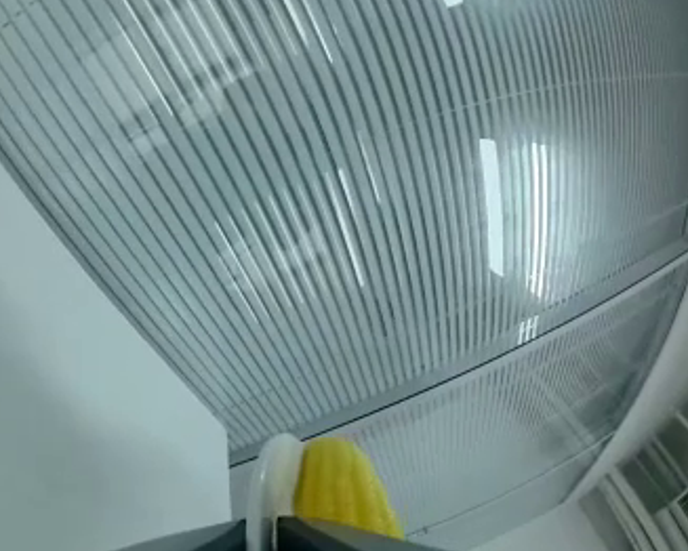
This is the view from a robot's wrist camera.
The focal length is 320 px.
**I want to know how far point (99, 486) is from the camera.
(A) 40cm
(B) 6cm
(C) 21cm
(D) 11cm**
C

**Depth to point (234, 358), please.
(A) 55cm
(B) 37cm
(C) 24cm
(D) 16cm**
A

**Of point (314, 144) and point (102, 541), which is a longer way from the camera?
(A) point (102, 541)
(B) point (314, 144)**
B

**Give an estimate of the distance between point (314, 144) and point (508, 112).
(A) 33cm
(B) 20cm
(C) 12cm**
A

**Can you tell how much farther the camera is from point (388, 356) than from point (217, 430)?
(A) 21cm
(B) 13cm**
B

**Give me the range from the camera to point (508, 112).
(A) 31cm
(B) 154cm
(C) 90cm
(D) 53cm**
D

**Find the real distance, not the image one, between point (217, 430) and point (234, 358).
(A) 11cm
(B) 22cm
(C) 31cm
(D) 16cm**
D

